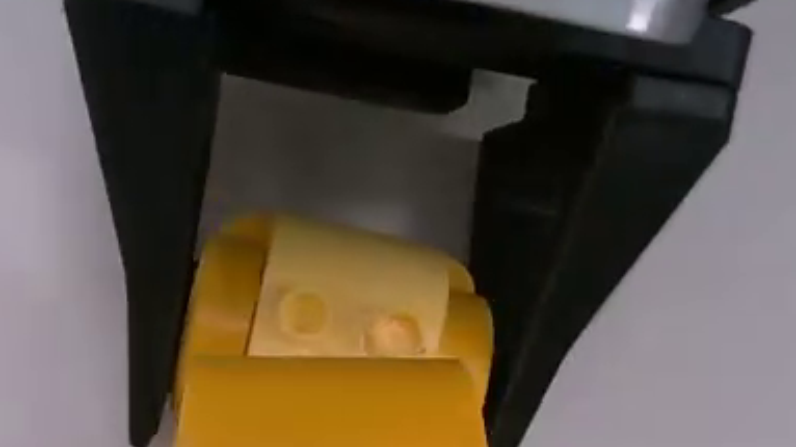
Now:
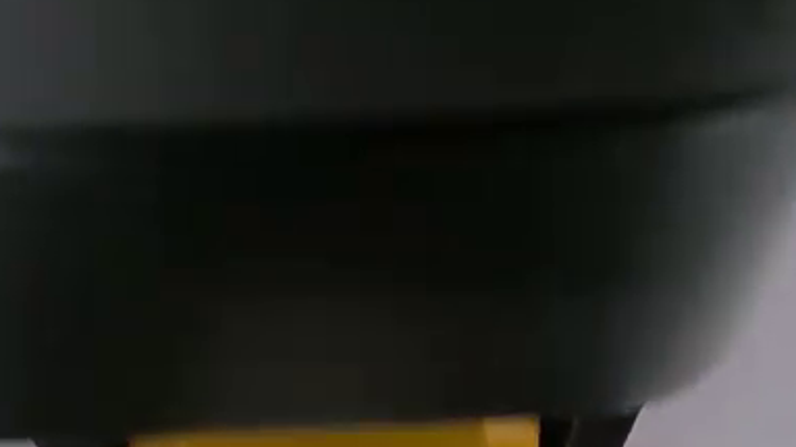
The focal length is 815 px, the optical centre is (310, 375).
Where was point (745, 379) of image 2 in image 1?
[629, 330]
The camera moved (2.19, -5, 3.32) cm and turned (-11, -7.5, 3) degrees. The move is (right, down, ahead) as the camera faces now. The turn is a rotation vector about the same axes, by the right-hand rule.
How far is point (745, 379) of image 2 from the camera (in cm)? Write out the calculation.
Match in image 1: (629, 330)
Lens distortion: small
Corrected for the turn = (629, 330) rotated by (11, 7.5, -3) degrees = (765, 139)
Parallax in y = 139 - 379 = -240 px
Pixels from centre = 139 - 375 = -236 px
Depth = (focal length · move down - pixels from centre · move ahead) / parallax = (815 · (-5) - (-236) · 3.32) / (-240) = (-4075 - (-783.52)) / (-240) = -3291.48 / (-240) = 13.7 cm
